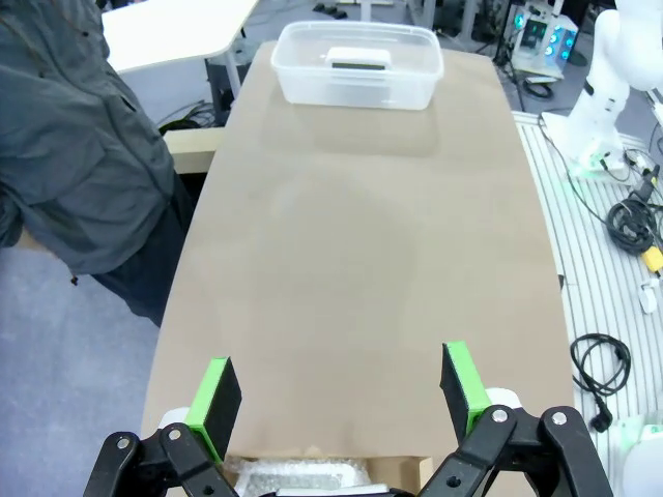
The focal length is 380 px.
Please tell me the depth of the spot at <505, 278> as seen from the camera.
53.2 centimeters
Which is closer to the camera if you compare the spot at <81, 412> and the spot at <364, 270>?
The spot at <364, 270>
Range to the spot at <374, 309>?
51.3 centimeters
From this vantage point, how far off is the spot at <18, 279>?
157.7 centimeters
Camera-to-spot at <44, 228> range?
50.7 centimeters
